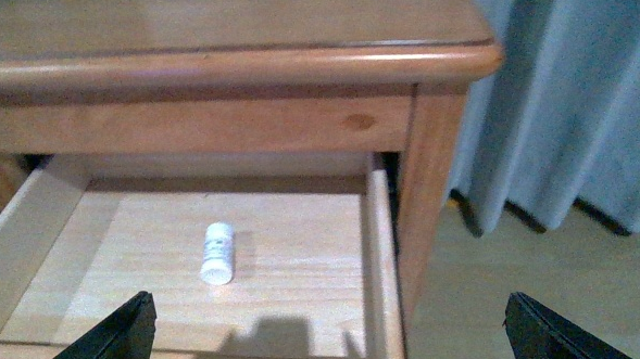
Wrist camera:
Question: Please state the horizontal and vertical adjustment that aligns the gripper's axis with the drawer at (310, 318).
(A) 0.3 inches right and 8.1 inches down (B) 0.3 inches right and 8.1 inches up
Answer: (A)

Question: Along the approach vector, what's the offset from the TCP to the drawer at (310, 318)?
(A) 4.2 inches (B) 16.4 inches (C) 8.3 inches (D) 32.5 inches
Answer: (C)

